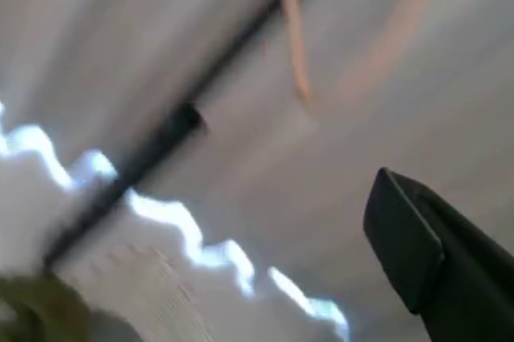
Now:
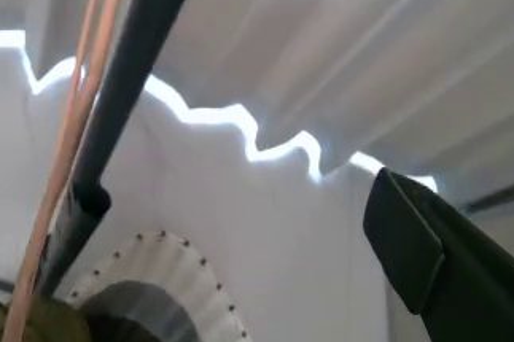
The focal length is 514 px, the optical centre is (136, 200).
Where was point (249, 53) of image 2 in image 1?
[205, 156]
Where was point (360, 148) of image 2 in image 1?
[280, 268]
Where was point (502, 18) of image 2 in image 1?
[411, 160]
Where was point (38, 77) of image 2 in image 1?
[4, 138]
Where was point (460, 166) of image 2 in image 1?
[360, 297]
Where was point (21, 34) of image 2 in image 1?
out of view
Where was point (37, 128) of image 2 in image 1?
out of view
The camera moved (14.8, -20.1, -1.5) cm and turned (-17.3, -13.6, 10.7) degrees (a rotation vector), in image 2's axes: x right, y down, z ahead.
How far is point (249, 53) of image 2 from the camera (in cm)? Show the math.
In image 1: (205, 156)
Lens distortion: small
Without the rotation = (205, 156) rotated by (17.3, 13.6, -10.7) degrees = (321, -45)
Disparity in y = -45 - 53 = -98 px
Pixels from centre = -45 - 200 = -245 px
Depth = (focal length × move down - pixels from centre × move ahead) / disparity = (514 × (-20.1) - (-245) × (-1.5)) / (-98) = (-10331.4 - 367.5) / (-98) = -10698.9 / (-98) = 109.2 cm
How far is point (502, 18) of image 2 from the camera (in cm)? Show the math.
In image 1: (411, 160)
Lens distortion: too large to triangulate
Estimated depth ≈ 84.8 cm
